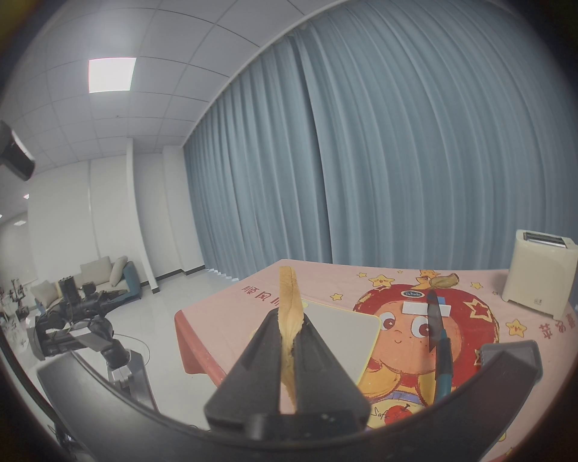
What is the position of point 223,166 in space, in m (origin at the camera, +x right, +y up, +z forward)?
(-0.876, 0.868, 1.922)

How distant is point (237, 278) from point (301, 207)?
5.403 ft

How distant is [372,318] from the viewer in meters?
0.306

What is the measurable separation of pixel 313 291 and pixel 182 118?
129.16 inches

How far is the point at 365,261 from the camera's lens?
3.418 ft

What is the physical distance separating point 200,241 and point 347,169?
310.1cm

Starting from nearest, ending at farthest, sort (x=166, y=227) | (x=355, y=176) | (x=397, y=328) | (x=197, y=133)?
(x=397, y=328) < (x=355, y=176) < (x=197, y=133) < (x=166, y=227)

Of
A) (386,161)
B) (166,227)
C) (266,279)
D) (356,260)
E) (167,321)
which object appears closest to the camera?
(266,279)

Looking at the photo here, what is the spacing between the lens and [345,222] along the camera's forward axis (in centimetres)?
109.3

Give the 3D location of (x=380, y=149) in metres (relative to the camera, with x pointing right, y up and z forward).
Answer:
(0.563, 0.502, 0.815)

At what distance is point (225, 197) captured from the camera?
199.9 centimetres

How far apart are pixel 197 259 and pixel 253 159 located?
8.662 ft

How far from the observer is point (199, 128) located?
2.256 meters

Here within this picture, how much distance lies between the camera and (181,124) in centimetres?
216.7

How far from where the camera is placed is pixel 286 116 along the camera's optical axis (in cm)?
116.8

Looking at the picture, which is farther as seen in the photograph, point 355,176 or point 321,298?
point 355,176

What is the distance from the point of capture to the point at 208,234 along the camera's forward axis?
8.563 ft

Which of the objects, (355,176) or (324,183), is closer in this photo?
(355,176)

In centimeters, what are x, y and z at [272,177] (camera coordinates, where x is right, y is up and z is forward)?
(-15.6, 50.7, 144.6)

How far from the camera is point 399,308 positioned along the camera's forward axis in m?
0.314

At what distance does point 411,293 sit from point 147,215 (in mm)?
4011

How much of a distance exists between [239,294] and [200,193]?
8.577 ft

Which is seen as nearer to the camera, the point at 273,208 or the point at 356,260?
the point at 356,260
